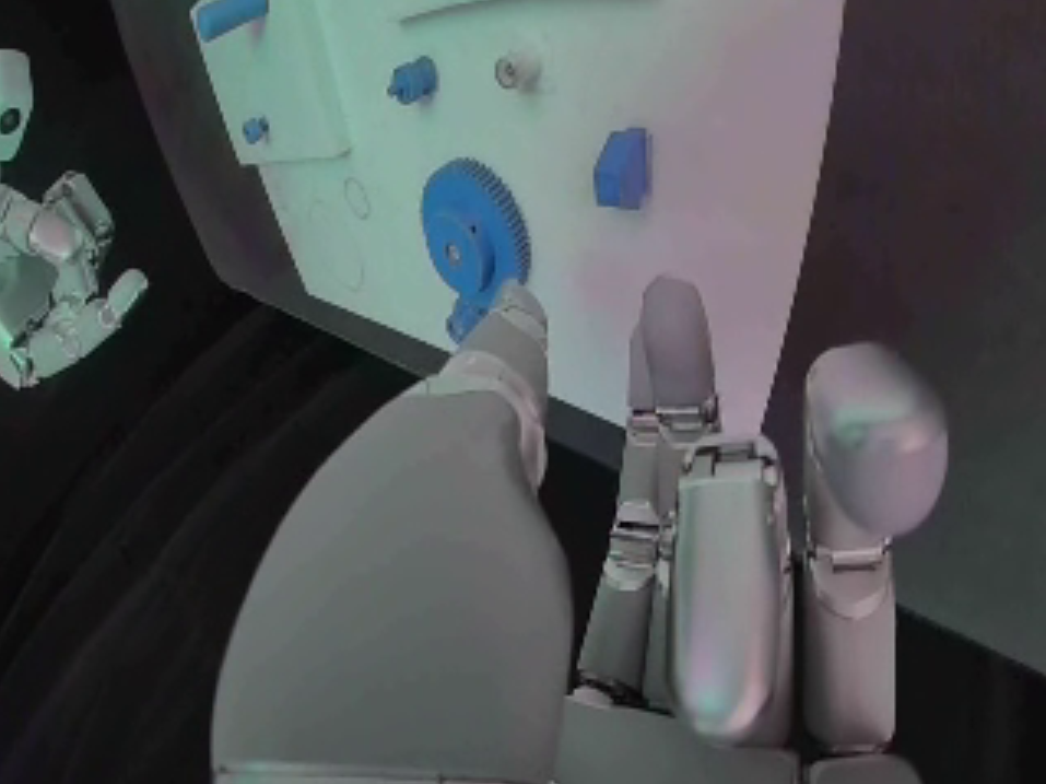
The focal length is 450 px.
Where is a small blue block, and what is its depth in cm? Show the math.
Position in the image: (621, 178)
Endpoints: (621, 132), (621, 208)
Span in the image = 208 - 132 = 76 px
Physical span ≈ 2.2 cm
Depth = focal length * physical span / span in the image = 450 * 2.2 / 76 = 13.0 cm
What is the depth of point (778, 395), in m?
0.174
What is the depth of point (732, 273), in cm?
15.6
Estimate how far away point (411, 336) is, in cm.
30.4
